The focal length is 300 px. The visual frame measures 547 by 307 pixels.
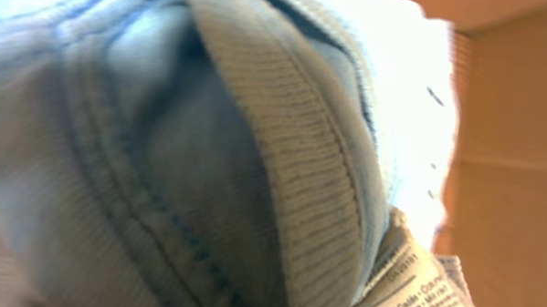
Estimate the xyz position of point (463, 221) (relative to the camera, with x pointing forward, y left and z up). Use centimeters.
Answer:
(38.8, -25.3, -9.1)

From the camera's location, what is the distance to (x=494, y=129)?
0.369 meters

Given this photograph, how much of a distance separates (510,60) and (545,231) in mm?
206

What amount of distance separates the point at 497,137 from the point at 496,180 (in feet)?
0.181

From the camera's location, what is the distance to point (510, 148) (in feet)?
1.169

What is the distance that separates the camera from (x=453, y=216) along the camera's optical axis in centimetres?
39.0

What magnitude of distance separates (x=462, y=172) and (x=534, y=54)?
0.160 metres

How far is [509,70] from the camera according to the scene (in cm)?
35.7

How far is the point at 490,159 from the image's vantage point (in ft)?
1.220

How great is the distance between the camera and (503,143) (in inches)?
14.24

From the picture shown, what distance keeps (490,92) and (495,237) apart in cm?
18.4

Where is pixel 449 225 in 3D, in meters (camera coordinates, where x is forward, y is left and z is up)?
(0.388, -0.234, -0.096)

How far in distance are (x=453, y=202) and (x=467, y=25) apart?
0.227 meters

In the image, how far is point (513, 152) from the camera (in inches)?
13.96

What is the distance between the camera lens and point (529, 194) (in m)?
0.342

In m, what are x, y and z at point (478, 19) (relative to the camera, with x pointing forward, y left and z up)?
(0.356, -0.252, 0.165)

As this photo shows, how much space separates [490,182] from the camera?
371 millimetres

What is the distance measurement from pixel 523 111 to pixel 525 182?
3.34 inches
